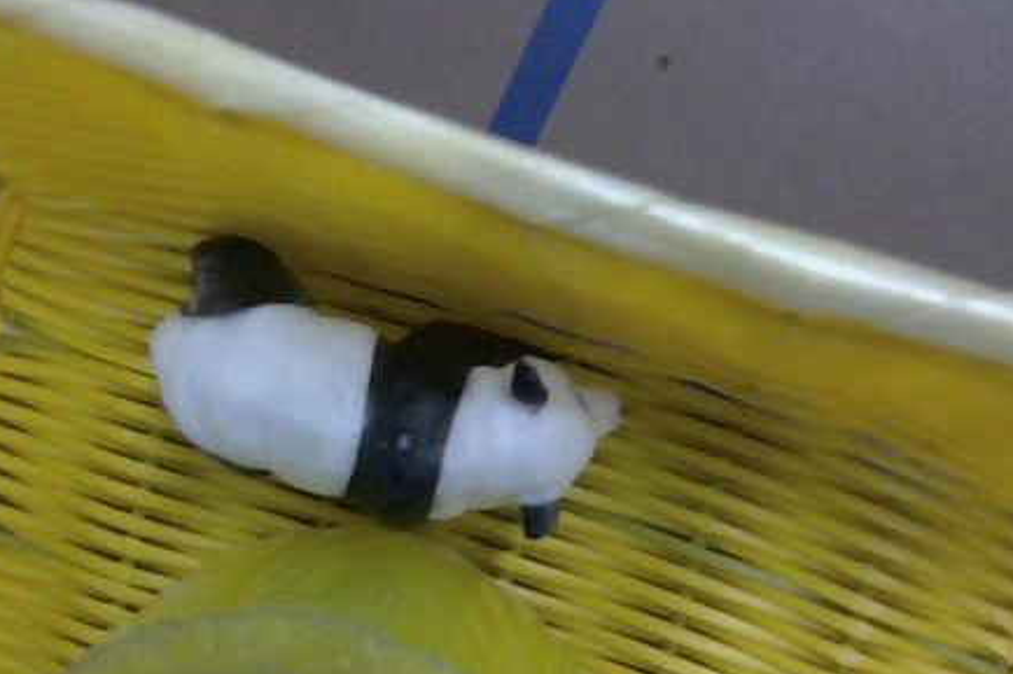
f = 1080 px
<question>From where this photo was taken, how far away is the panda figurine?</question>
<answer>roughly 0.176 m</answer>
